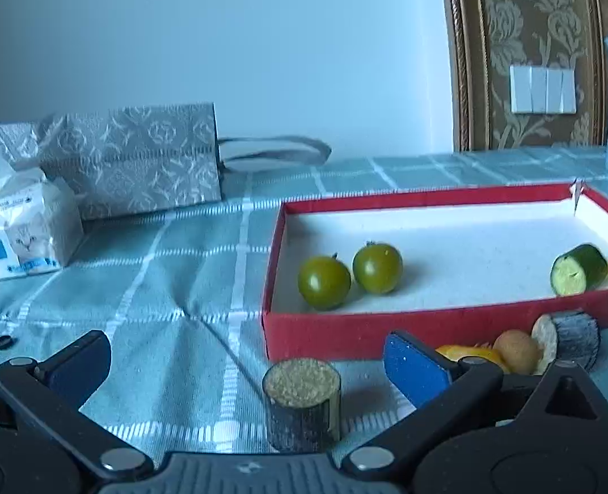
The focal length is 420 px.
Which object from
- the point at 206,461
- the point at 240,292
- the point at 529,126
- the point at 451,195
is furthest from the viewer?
the point at 529,126

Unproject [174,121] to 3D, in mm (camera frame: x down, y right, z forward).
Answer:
(-142, -143, 449)

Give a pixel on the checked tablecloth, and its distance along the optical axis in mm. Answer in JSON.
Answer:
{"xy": [163, 286], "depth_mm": 316}

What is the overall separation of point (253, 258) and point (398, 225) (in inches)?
5.36

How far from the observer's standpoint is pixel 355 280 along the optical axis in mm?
285

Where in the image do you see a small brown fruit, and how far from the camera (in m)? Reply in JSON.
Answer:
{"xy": [515, 350], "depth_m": 0.197}

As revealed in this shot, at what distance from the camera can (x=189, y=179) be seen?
46.9 cm

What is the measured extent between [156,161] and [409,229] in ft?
0.963

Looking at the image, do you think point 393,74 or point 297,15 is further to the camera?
point 393,74

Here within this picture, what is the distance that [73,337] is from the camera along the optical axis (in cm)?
25.6

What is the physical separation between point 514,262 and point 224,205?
310 millimetres

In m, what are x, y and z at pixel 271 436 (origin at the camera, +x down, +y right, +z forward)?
(0.085, -0.013, 0.177)

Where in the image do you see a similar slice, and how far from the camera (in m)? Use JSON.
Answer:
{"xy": [566, 340], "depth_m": 0.185}

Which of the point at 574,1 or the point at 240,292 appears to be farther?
the point at 574,1

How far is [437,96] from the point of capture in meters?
0.733

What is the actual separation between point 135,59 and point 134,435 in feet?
2.261

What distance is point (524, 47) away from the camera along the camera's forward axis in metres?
0.662

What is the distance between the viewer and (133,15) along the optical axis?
639mm

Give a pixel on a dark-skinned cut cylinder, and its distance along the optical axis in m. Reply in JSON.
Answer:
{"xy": [302, 404], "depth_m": 0.163}

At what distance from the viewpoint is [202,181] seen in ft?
1.545

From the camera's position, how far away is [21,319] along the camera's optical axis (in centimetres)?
27.5
